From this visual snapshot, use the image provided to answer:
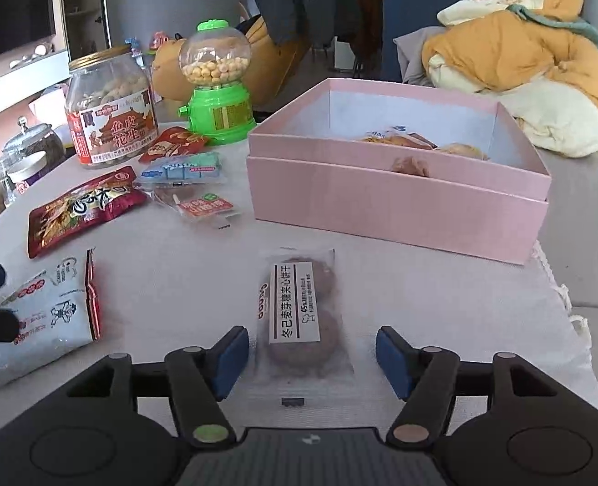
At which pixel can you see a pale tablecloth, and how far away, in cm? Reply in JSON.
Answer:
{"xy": [397, 292], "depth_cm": 18.6}

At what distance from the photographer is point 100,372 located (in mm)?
74

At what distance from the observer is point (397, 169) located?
192 mm

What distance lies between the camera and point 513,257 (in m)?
0.19

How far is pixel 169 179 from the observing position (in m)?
0.27

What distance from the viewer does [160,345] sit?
0.536 ft

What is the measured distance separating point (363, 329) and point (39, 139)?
2.402 feet

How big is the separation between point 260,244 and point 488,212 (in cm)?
14.9

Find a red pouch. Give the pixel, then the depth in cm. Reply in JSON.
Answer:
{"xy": [83, 215], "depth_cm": 25.2}

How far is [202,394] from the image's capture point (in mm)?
69

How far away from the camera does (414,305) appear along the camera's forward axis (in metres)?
0.18

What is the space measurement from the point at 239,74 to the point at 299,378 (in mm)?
337

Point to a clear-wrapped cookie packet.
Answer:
(299, 311)

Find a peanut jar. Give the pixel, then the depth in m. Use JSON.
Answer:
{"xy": [112, 110], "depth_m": 0.329}

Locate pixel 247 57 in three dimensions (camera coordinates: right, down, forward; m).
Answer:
(-0.061, -0.214, 0.347)

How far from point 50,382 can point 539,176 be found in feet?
0.99

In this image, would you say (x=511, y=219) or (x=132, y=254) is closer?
(x=511, y=219)

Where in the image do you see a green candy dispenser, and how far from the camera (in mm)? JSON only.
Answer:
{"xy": [217, 88], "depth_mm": 356}

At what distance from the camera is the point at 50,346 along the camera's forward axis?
5.73 inches

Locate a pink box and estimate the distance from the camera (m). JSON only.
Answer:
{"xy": [397, 201], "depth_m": 0.202}

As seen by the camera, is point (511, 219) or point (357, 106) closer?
point (511, 219)

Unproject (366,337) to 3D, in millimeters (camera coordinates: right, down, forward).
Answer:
(34, 47, 163)

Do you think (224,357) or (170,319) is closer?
(224,357)
